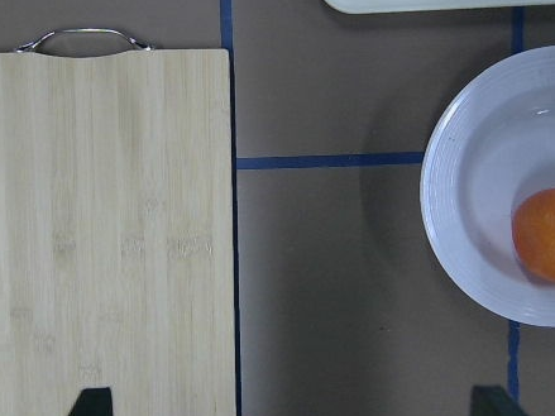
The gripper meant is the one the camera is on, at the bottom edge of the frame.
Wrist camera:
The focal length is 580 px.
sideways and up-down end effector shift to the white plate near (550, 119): Right by 9.5 in / up by 3.2 in
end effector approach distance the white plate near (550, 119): 13.0 in
